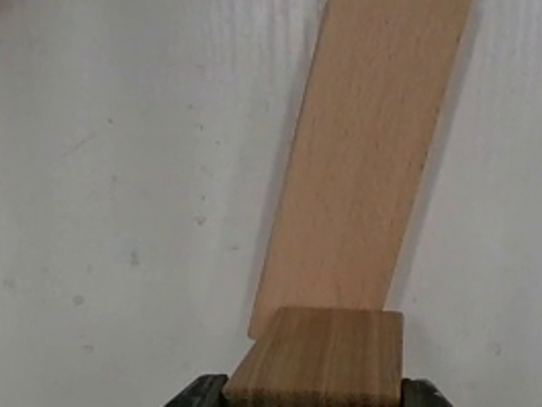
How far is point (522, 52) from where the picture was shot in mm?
182

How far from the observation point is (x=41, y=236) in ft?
0.700

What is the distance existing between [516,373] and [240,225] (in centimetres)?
7.8

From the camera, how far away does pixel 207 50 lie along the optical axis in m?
0.197

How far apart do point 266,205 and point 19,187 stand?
64 mm

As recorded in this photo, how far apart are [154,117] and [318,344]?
2.95 inches

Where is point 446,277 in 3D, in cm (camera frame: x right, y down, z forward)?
(4.3, 1.8, 19.3)

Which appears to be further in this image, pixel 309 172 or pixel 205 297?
pixel 205 297

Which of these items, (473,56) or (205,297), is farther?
(205,297)

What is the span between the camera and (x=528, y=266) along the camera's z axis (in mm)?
188

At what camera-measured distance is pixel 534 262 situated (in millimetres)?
187

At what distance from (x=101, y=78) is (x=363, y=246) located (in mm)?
76

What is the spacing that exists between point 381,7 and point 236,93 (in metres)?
0.042

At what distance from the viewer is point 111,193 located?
20.7cm

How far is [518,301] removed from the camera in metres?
0.190

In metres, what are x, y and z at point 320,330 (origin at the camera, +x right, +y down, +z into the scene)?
(0.011, 0.027, 0.169)

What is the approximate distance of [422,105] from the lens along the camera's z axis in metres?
0.174

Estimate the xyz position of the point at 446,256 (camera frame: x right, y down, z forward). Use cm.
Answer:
(4.3, 1.3, 19.2)

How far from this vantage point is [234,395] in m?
0.135

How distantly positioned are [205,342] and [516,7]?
0.111 meters
